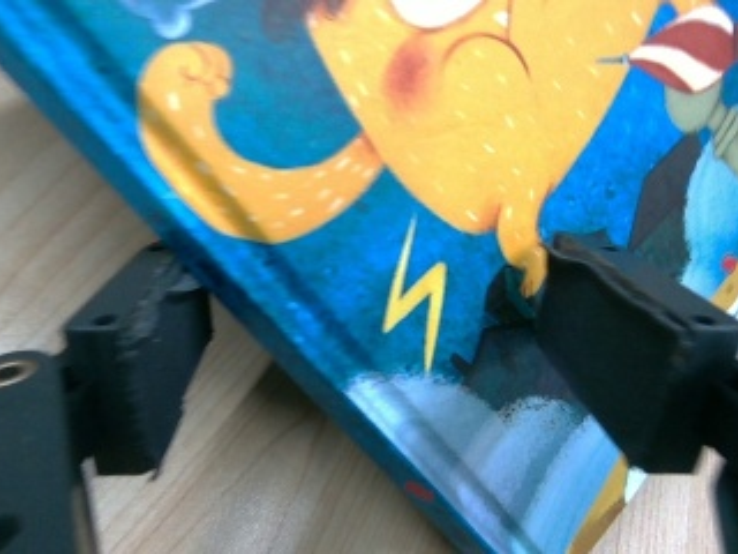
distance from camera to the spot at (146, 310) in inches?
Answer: 2.6 inches
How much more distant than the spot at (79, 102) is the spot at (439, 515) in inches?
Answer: 1.7 inches
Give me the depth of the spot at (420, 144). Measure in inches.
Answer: 3.5 inches
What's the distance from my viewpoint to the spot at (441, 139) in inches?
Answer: 3.6 inches
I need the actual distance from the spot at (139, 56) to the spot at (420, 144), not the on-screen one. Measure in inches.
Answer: 1.8 inches
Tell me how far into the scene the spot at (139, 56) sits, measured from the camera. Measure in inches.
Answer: 2.7 inches
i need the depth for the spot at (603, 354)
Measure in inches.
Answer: 3.1 inches
